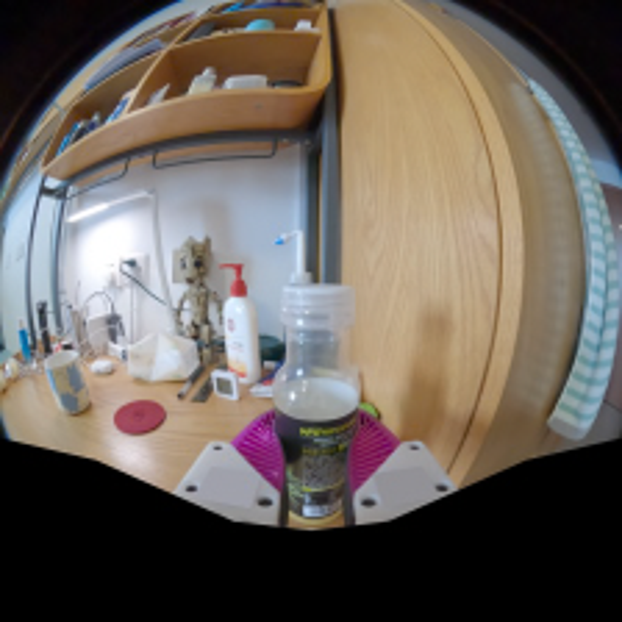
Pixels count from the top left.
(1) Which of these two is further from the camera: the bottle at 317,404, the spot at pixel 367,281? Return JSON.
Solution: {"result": "spot at pixel 367,281"}
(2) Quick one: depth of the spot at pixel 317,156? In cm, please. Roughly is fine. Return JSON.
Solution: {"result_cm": 53}
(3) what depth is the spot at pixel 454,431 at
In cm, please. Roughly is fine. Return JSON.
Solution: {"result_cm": 15}
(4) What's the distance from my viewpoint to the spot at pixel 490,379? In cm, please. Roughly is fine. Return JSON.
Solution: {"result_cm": 13}
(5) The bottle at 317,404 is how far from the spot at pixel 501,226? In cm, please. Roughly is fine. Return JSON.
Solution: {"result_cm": 15}
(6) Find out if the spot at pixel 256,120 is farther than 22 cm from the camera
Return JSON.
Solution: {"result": true}
